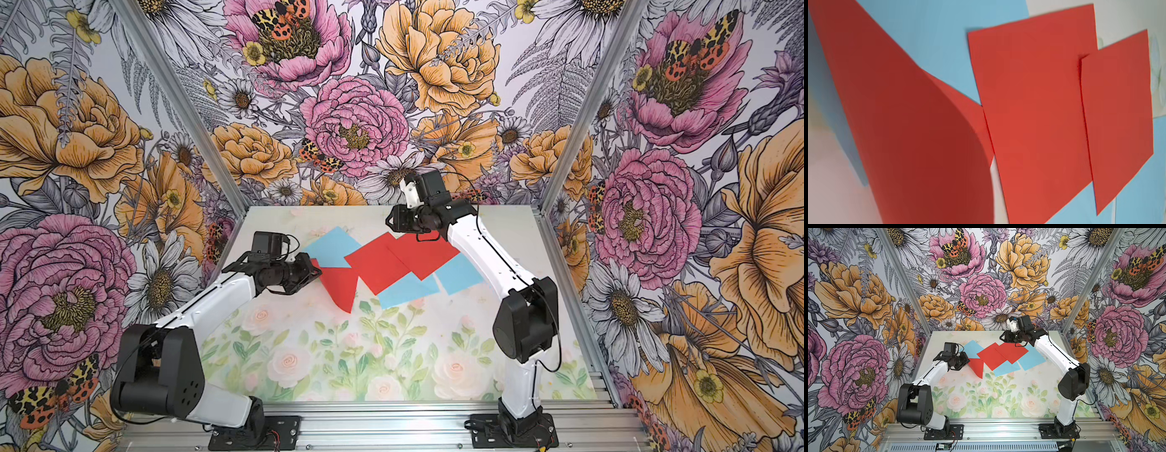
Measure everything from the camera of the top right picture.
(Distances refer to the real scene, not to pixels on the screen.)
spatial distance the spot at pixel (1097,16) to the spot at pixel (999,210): 233 mm.
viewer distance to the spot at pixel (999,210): 241 mm.
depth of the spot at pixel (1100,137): 349 mm.
